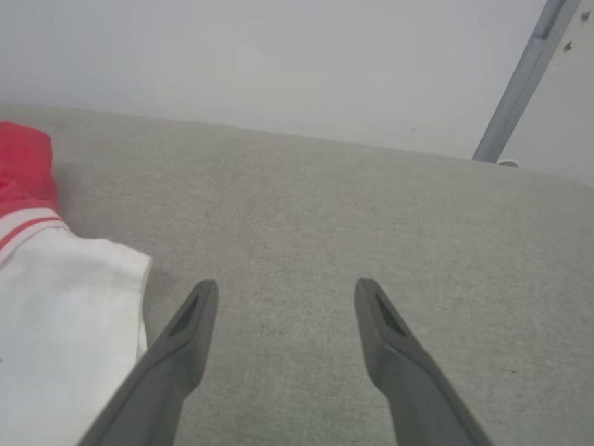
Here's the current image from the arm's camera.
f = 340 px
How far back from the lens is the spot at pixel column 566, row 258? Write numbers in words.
Eleven inches.

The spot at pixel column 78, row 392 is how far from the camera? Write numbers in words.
Six inches.

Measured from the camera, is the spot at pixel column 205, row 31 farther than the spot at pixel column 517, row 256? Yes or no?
Yes.

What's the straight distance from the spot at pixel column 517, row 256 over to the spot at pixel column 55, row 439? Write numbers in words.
Twelve inches.

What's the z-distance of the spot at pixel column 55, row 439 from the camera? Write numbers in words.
Six inches.

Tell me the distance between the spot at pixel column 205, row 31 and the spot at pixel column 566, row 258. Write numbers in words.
Nineteen inches.

